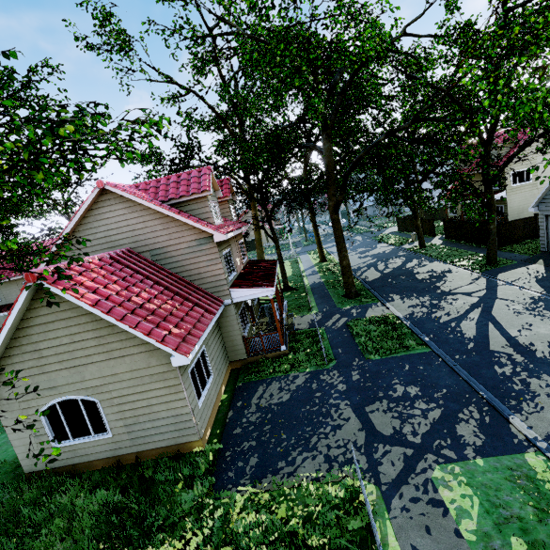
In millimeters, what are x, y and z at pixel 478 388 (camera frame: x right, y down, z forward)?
(6603, 3695, 9678)

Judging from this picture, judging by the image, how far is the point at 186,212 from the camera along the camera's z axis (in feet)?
44.6

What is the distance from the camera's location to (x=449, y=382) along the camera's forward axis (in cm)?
1032

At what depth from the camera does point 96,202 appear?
1315 centimetres

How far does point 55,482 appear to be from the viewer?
9.68 meters

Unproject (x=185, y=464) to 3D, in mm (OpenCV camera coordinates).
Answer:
(-2690, 5734, 9208)

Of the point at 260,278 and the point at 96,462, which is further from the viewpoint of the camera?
the point at 260,278

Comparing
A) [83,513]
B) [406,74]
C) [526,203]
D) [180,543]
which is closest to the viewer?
[180,543]

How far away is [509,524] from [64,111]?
1075 centimetres

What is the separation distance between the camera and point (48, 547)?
23.9 feet

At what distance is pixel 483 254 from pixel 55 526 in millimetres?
28441

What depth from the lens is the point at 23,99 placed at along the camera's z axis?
18.4 metres

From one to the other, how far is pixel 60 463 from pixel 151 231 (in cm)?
882

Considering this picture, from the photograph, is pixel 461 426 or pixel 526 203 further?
pixel 526 203

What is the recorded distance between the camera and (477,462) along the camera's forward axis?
286 inches

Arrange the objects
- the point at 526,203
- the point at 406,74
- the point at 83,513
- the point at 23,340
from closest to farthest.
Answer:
the point at 83,513, the point at 23,340, the point at 406,74, the point at 526,203

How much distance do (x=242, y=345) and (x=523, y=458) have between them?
10.5 meters

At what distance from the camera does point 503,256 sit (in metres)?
22.0

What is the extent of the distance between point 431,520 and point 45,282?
10961mm

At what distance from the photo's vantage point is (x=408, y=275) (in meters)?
23.0

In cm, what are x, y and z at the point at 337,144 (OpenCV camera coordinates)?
(668, -1402, 3200)

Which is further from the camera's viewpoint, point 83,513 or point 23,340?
point 23,340

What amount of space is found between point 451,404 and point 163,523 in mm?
8604
